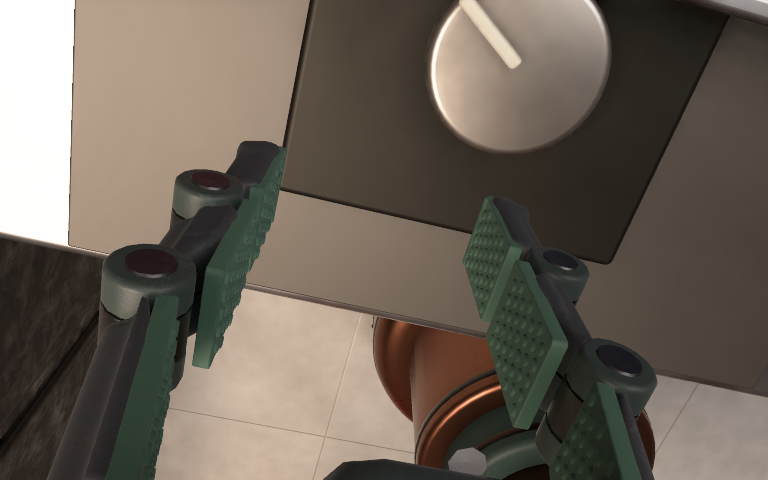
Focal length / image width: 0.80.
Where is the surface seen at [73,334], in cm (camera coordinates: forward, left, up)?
(110.9, 55.4, -16.9)

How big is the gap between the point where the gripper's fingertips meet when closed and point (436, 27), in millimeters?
114

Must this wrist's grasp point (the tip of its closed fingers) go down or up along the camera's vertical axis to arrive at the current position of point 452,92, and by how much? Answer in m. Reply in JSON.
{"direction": "up", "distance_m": 0.060}

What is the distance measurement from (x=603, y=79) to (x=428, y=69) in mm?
72

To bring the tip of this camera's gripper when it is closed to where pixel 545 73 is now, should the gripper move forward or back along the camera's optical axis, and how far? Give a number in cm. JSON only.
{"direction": "forward", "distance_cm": 8.0}

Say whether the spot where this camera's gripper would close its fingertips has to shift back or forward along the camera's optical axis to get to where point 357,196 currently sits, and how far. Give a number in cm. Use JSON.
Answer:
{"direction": "forward", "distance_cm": 13.5}

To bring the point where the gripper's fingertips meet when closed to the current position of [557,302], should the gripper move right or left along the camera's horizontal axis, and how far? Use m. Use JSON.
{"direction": "right", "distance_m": 0.040}

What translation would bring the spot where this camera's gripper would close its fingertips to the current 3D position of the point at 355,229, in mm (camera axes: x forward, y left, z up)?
(150, 13, 5)

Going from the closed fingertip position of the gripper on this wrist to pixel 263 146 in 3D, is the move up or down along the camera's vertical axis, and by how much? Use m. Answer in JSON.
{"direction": "up", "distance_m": 0.025}

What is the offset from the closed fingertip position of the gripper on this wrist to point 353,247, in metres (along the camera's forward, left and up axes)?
(0.155, 0.015, -0.005)

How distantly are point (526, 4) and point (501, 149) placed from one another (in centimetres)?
5.9

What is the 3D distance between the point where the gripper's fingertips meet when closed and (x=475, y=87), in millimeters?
111

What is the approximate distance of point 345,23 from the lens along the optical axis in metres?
0.270

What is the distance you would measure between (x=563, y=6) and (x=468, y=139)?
6.3 cm

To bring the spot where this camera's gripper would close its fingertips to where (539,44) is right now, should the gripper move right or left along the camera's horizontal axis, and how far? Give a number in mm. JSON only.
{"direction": "right", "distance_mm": 63}

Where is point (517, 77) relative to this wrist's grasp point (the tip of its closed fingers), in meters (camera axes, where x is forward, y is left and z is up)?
(0.081, -0.056, 0.066)

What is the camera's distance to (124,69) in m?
0.284

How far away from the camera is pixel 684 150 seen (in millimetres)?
304

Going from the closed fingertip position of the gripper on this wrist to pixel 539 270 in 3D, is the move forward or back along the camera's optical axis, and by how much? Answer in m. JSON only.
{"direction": "back", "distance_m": 0.020}

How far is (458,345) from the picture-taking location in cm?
102.7
